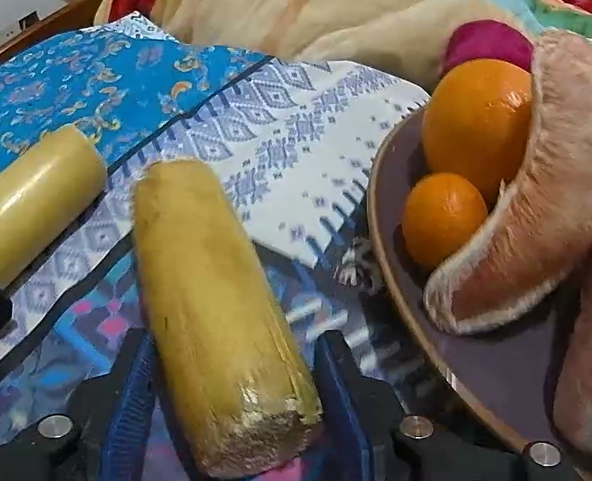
which is deeper the spot at pixel (x=373, y=416) or the spot at pixel (x=483, y=18)
the spot at pixel (x=483, y=18)
Estimate the distance between the camera and the spot at pixel (x=44, y=196). Answer in millimeters. Spell it out.
one hundred fifty millimetres
Estimate depth: the spot at pixel (x=582, y=86). Answer in millimeters. Spell it out.
one hundred nine millimetres
